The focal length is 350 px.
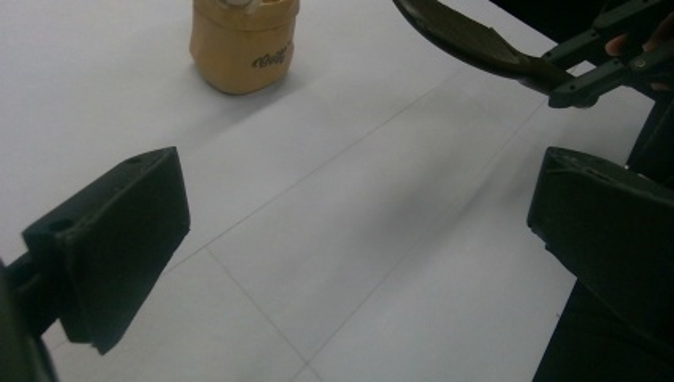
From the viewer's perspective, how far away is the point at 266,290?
0.209 m

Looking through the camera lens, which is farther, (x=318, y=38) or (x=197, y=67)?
(x=318, y=38)

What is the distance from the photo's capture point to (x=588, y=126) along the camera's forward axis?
15.62 inches

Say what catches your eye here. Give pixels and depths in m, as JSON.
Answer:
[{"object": "comb", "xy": [469, 37], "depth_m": 0.182}, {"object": "cup", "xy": [242, 43], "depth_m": 0.250}]

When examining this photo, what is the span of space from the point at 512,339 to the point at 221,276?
0.635 feet

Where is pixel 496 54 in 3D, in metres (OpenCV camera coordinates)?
(0.087, -0.075, 0.188)

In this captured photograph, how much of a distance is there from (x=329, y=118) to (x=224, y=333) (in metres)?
0.189

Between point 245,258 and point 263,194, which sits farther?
point 263,194

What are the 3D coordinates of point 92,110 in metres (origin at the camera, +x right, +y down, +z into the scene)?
(-0.178, -0.059, 0.249)

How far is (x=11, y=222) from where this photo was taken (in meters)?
0.195

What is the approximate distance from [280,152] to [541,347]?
23.0cm

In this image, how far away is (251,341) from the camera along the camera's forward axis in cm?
19.1

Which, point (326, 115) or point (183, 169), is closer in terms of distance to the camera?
point (183, 169)

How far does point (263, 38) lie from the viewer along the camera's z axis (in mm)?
255

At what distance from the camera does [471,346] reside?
219 mm

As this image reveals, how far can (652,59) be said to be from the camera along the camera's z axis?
0.683 ft

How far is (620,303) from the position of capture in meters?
0.066

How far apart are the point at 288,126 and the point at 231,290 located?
5.53 inches
